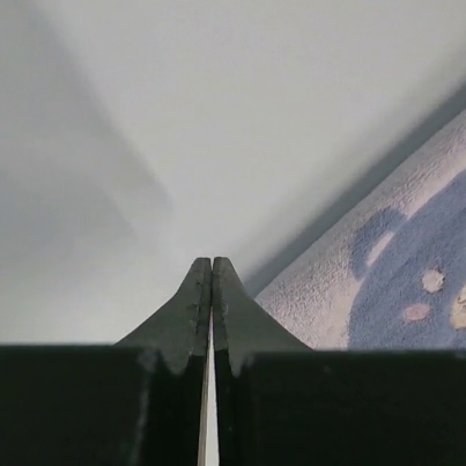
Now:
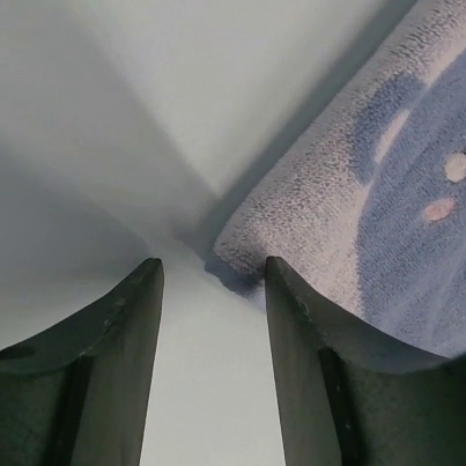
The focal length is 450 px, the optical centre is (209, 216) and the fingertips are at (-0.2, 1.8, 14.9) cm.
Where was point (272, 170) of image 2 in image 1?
[294, 262]
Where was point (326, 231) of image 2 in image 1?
[329, 312]
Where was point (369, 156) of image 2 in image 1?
[363, 261]
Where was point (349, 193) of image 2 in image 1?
[347, 285]
